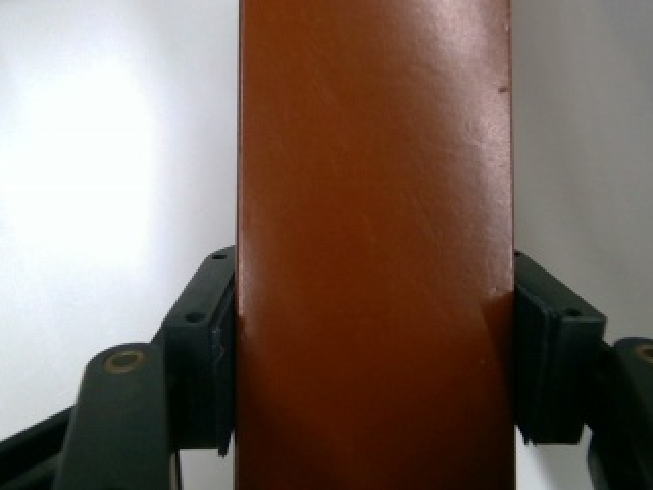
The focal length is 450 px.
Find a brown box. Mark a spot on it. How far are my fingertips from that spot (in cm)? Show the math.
Where the fingertips would meet: at (358, 271), depth ≈ 11.2 cm
Brown box: at (372, 246), depth ≈ 7.6 cm
Forward = object depth - fingertip depth = 7.6 - 11.2 = -3.6 cm
Right of the fingertips ≈ -0.1 cm
Down from the fingertips ≈ -0.6 cm
Total distance = sqrt(forward^2 + right^2 + down^2) = sqrt((-3.6)^2 + (-0.1)^2 + (-0.6)^2) = 3.7 cm
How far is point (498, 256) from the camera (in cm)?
7.6
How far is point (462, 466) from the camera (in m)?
0.07
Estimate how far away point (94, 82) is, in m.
0.14
